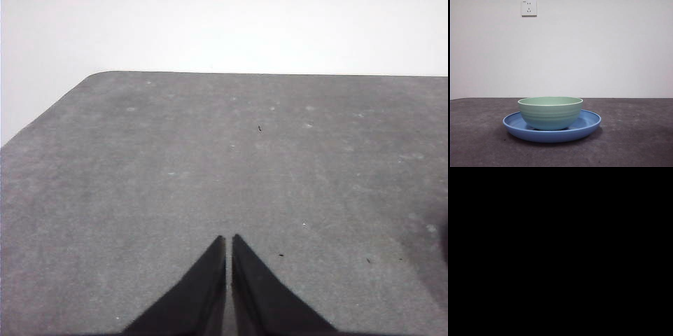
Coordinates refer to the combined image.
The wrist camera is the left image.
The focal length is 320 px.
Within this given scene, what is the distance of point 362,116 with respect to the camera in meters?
0.523

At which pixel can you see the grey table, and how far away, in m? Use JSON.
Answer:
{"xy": [211, 154], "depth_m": 0.411}

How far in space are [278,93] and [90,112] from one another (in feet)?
1.111

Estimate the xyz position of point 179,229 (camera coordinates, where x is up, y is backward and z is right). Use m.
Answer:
(-0.057, -0.295, -0.046)

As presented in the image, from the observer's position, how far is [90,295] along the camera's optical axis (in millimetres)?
235

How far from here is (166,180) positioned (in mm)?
362

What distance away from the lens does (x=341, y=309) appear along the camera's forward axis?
0.754 feet

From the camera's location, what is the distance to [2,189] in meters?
0.342

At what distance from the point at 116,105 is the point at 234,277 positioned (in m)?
0.499

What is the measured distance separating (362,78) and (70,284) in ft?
2.193

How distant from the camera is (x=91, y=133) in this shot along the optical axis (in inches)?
17.93

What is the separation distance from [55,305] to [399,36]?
29.96 inches

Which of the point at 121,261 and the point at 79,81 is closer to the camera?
the point at 121,261

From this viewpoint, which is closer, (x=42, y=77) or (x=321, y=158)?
(x=321, y=158)

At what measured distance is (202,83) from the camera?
652mm

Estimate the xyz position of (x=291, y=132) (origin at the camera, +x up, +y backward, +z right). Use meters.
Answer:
(0.053, -0.469, 0.092)

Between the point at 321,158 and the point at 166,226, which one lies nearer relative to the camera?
the point at 166,226

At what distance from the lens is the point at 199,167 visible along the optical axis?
1.267 feet
